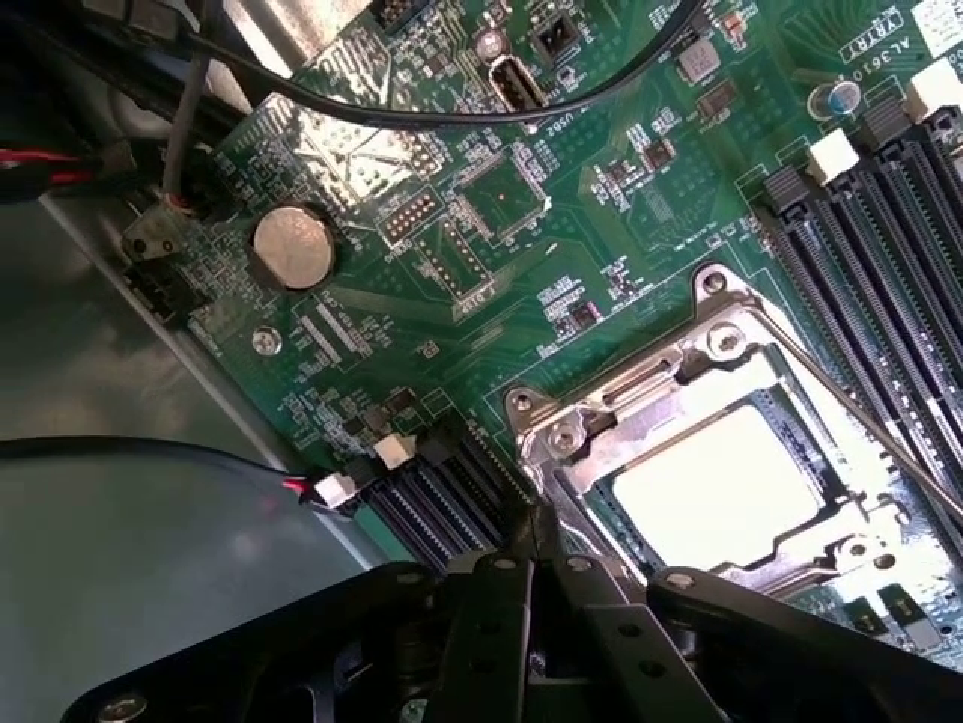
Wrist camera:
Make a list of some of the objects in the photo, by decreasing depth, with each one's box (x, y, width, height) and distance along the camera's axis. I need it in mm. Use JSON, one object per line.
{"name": "black RAM slot", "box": [366, 490, 88, 81], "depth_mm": 167}
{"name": "black RAM slot", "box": [417, 467, 83, 83], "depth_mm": 167}
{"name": "black RAM slot", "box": [391, 465, 81, 91], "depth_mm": 163}
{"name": "green motherboard", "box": [128, 0, 835, 468], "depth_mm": 147}
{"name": "black RAM slot", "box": [418, 417, 101, 112], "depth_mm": 145}
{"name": "silver coin cell battery", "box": [251, 205, 85, 86], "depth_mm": 144}
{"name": "metal CPU socket bracket", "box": [504, 264, 438, 331], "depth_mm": 140}
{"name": "black RAM slot", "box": [858, 173, 105, 207], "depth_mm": 134}
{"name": "black RAM slot", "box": [877, 146, 86, 191], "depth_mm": 127}
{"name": "black RAM slot", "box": [891, 110, 72, 164], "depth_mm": 125}
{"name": "black cable", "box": [0, 435, 307, 47], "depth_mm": 117}
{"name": "black cable", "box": [161, 0, 60, 208], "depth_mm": 116}
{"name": "black cable", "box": [188, 0, 516, 130], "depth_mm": 106}

